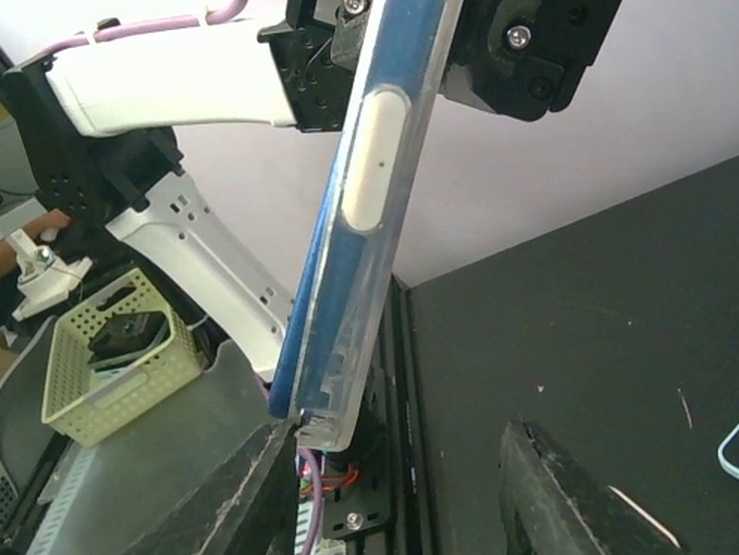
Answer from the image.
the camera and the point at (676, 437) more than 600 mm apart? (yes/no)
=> no
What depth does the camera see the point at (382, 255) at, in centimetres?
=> Close to 8.5 cm.
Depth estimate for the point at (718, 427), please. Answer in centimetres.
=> Around 46.4 cm.
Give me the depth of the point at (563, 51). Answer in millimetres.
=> The point at (563, 51) sits about 178 mm away.
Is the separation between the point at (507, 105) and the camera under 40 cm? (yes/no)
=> yes
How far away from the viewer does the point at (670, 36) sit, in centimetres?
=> Estimated at 67.2 cm.
